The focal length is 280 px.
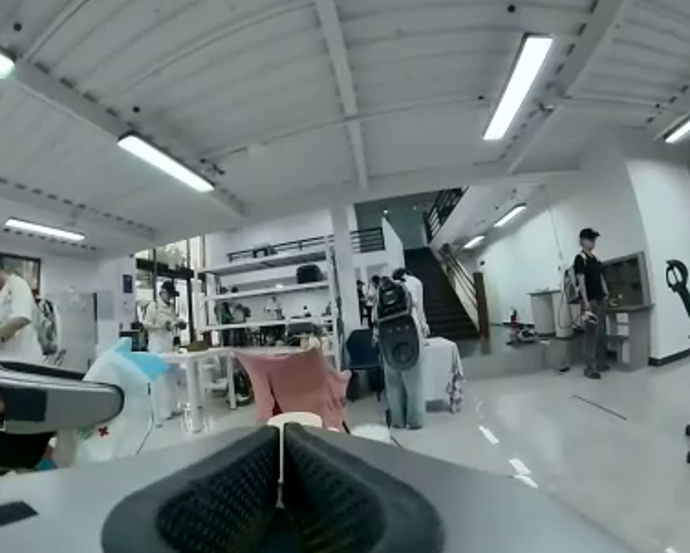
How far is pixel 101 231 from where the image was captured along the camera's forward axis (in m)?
3.882

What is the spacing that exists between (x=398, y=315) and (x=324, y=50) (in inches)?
88.01

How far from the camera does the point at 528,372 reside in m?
3.643

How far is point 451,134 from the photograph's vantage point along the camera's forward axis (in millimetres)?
3320

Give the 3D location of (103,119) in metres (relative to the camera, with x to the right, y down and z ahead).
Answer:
(-2.080, -1.488, 1.732)

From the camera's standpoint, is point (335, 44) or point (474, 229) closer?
point (335, 44)

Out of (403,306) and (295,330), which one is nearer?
(403,306)

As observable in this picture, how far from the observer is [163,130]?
7.458 feet

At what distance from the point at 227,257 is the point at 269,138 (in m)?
3.204

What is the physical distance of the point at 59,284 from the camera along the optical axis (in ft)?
12.587

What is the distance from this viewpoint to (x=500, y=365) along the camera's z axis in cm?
387.5

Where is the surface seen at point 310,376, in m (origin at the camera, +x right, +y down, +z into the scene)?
(-0.199, 0.613, 1.639)

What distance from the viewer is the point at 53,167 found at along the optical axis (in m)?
2.060

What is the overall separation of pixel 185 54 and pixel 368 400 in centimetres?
393.2

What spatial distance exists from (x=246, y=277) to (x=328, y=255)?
4.752 ft

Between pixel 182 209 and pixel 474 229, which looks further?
pixel 474 229

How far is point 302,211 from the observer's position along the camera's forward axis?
169.50 inches

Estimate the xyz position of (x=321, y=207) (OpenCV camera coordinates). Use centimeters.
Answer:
(-34.8, -106.6, 427.4)

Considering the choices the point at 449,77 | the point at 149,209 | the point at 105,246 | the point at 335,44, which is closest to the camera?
the point at 335,44

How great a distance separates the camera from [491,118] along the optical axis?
2349mm

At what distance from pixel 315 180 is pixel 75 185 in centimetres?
344.6

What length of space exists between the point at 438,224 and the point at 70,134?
6025 millimetres

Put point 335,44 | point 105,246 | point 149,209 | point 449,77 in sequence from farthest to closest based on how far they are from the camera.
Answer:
point 105,246, point 149,209, point 449,77, point 335,44
